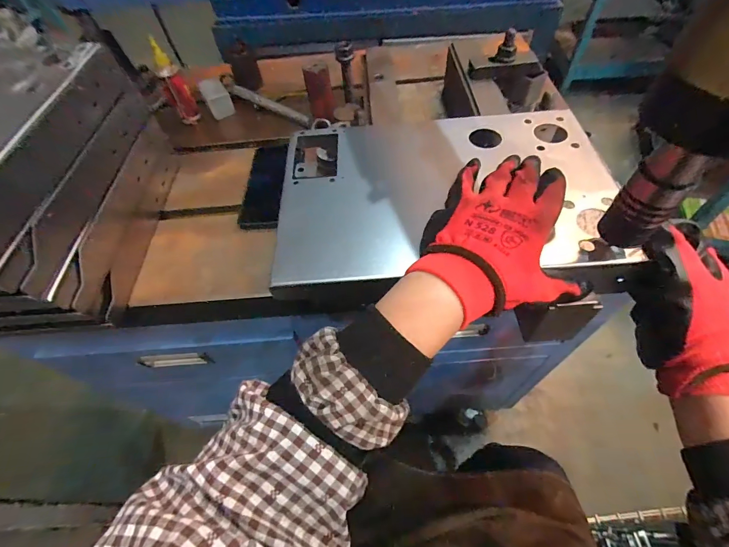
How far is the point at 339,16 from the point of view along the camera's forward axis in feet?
3.460

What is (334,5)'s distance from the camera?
1034 millimetres

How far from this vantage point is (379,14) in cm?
105.4

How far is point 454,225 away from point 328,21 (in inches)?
42.99

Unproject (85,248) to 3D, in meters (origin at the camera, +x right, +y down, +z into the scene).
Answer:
(-0.299, -0.026, 0.378)

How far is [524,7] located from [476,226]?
1079 mm

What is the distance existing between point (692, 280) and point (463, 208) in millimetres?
168

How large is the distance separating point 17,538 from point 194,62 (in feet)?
3.320

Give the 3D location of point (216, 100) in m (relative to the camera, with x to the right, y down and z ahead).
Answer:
(-0.261, -0.305, 0.624)

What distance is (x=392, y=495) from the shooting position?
0.516 meters

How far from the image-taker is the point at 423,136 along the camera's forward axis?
1.216 feet

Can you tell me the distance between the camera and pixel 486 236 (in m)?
0.244

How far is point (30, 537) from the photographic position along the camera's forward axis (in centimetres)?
58.0

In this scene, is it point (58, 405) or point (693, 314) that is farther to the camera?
point (58, 405)

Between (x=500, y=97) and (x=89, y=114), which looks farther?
(x=500, y=97)

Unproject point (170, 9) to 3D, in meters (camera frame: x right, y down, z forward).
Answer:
(-0.443, -0.603, 0.806)

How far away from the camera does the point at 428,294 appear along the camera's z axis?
0.223 metres

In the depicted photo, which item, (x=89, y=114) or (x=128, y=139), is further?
(x=128, y=139)

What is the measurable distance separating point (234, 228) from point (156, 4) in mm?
649

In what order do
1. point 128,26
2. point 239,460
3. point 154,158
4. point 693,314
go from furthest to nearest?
point 128,26, point 154,158, point 693,314, point 239,460

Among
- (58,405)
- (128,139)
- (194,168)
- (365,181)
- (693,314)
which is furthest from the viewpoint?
(58,405)

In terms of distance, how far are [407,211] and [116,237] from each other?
1.172 feet

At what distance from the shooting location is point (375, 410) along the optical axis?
0.675ft
